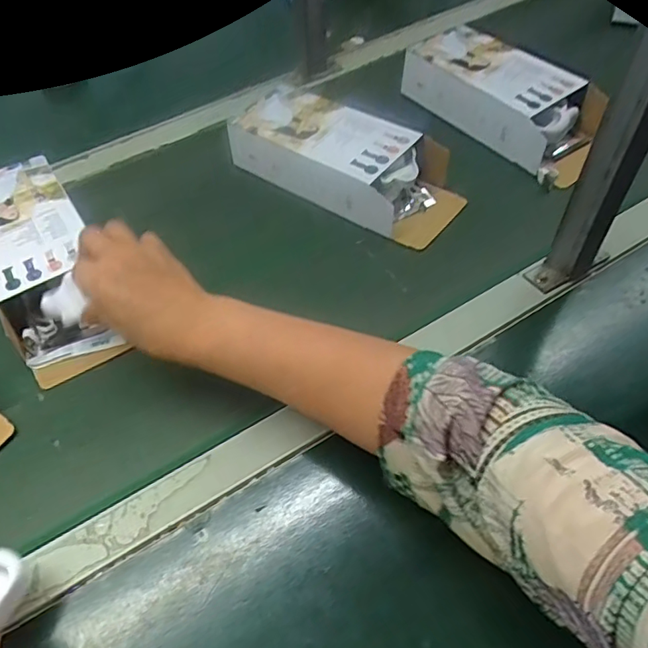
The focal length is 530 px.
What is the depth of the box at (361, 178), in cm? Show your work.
Edges: (238, 116), (459, 213)
Actual size ≈ 25.3 cm
Size in the image = √((459 - 238)² + (213 - 116)²) = 241 px
Depth = focal length × actual size / size in the image = 530 × 25.3 / 241 = 55.6 cm
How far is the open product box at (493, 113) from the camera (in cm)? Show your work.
Edges: (408, 49), (584, 163)
Actual size ≈ 23.2 cm
Size in the image = √((584 - 408)² + (163 - 49)²) = 210 px
Depth = focal length × actual size / size in the image = 530 × 23.2 / 210 = 58.6 cm
